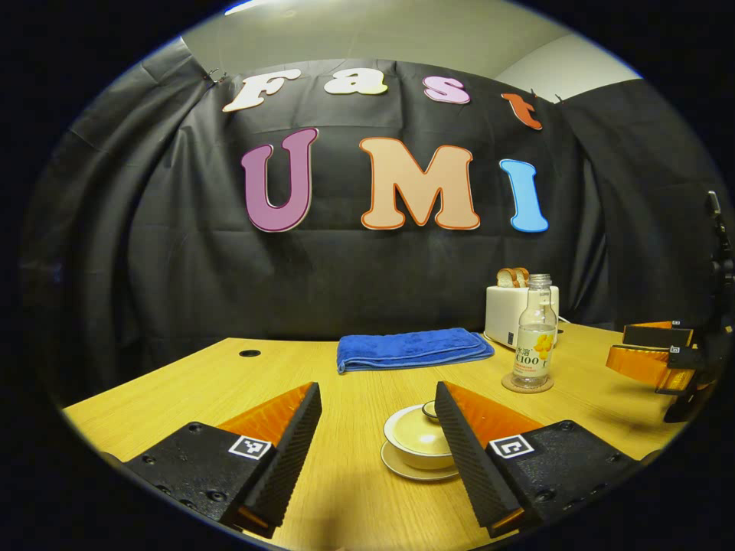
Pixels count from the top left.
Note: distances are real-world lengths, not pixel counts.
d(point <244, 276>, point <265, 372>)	33.3 cm
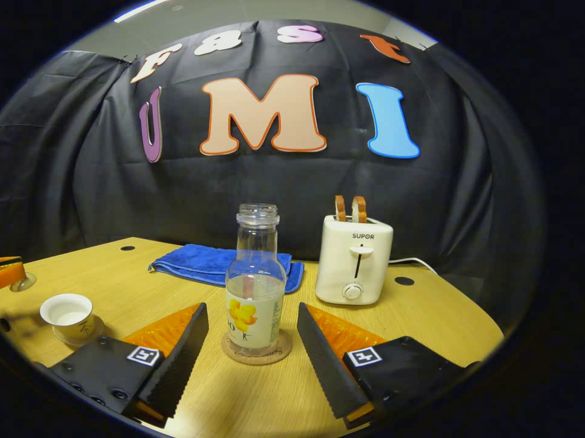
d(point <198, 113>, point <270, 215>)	54.8 cm
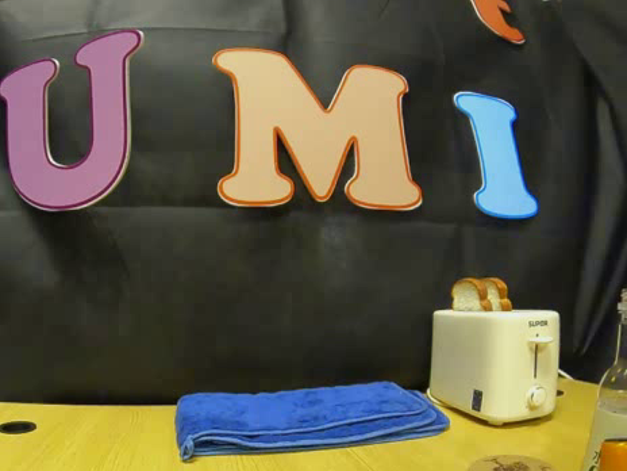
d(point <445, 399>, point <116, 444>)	47.1 cm
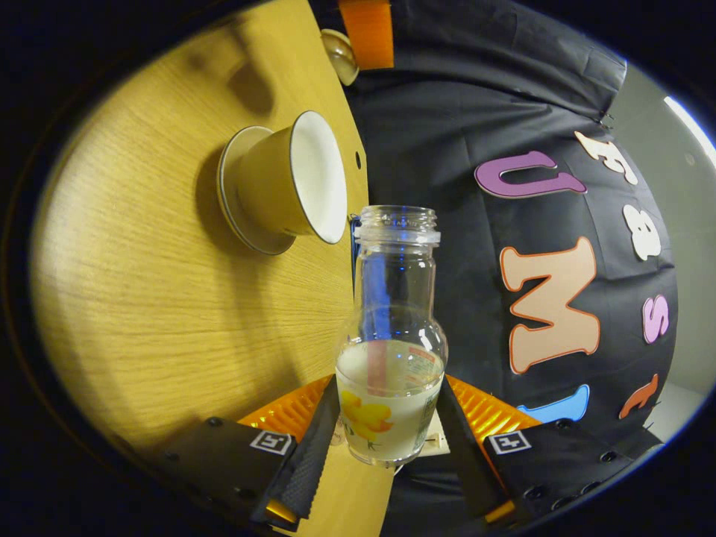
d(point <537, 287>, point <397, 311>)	54.8 cm
